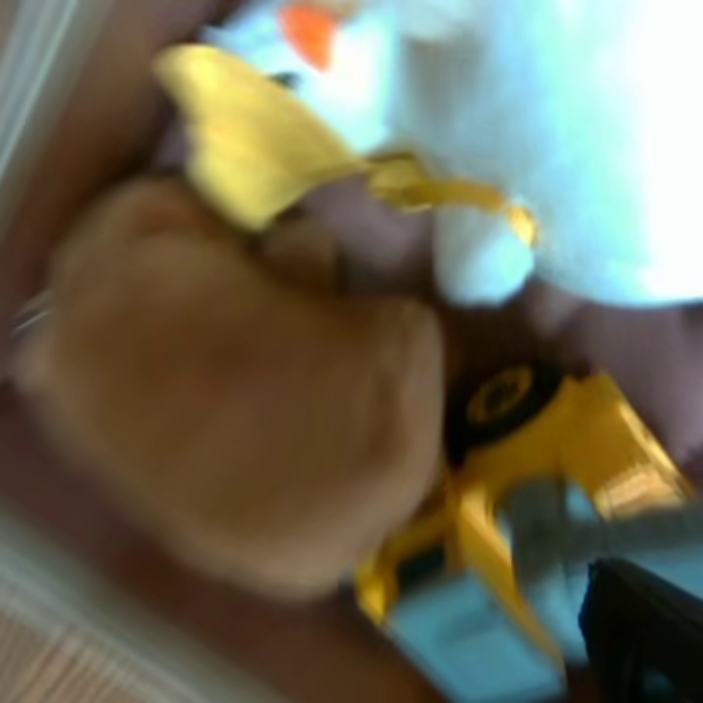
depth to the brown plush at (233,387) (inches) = 5.2
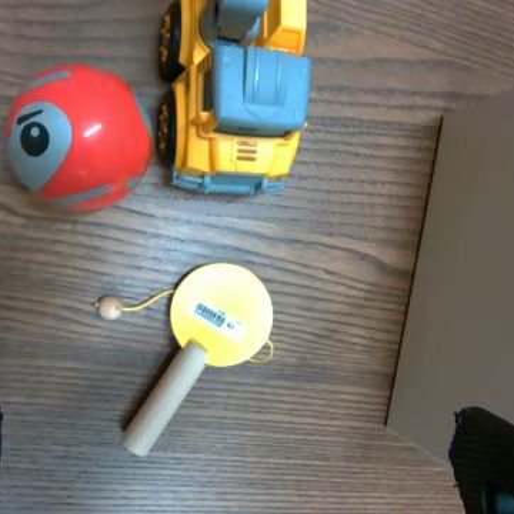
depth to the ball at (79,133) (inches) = 6.6
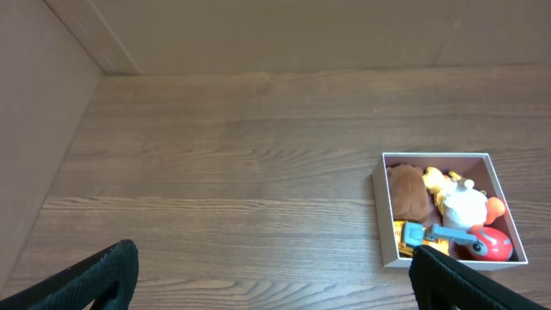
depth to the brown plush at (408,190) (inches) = 19.3
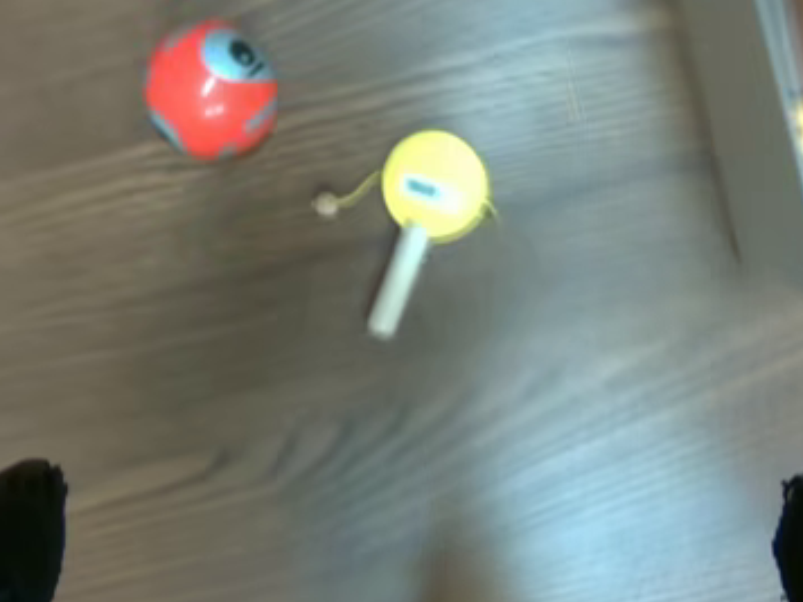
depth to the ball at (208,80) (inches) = 11.7
